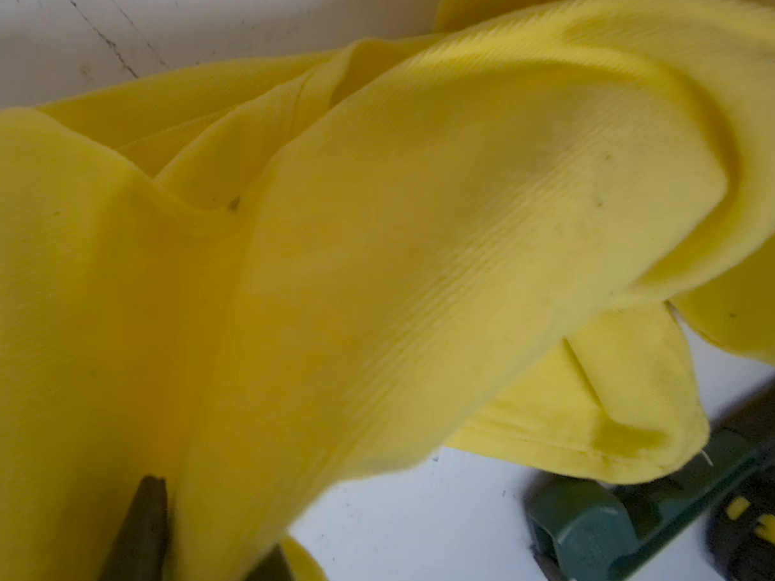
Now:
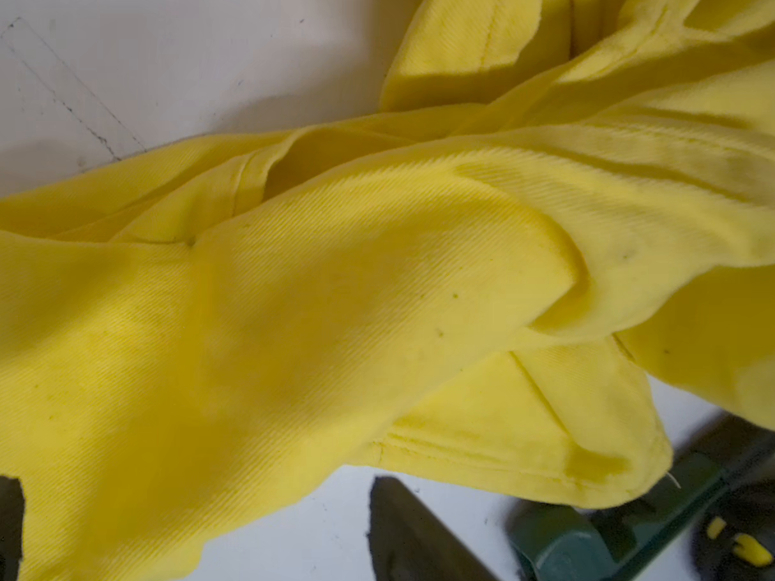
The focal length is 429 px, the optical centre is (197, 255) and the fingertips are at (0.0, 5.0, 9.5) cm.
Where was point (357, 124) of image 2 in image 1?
[414, 43]
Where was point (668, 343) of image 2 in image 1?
[734, 306]
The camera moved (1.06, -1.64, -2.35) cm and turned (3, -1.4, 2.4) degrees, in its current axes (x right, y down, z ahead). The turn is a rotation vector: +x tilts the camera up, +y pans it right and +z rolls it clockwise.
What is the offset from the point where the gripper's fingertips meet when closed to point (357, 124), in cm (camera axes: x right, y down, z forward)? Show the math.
Match in image 1: (414, 43)
Lens distortion: small
With the camera's turn undone = (414, 43) rotated by (-3, 1.4, -2.4) degrees = (413, 59)
Disparity in y = 59 - 124 = -65 px
Pixels from centre = 59 - 255 = -196 px
Depth = (focal length * move down - pixels from centre * move ahead) / disparity = (429 * (-1.64) - (-196) * (-2.35)) / (-65) = (-703.56 - 460.6) / (-65) = -1164.16 / (-65) = 17.9 cm
Right of the camera ≈ 6.7 cm
Down from the camera ≈ -5.1 cm
Offset = (right, down, depth) - fingertips = (6.7, -5.1, 17.9) - (0.0, 5.0, 9.5) = (6.7, -10.1, 8.4) cm
Is that point where the fingertips would close? no
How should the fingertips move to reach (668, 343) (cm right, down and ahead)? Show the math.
Match in image 1: (734, 306)
Lens distortion: small
With the camera's turn undone = (734, 306) rotated by (-3, 1.4, -2.4) degrees = (768, 307)
Disparity in x = 768 - 668 = 100 px
Pixels from centre = 768 - 197 = 571 px
Depth = (focal length * move right - pixels from centre * move ahead) / disparity = (429 * 1.06 - 571 * (-2.35)) / 100 = (454.74 - (-1341.85)) / 100 = 1796.59 / 100 = 18.0 cm
Right of the camera ≈ 19.8 cm
Down from the camera ≈ 3.5 cm
Offset = (right, down, depth) - fingertips = (19.8, 3.5, 18.0) - (0.0, 5.0, 9.5) = (19.8, -1.5, 8.5) cm
Is that point where the fingertips would close? no
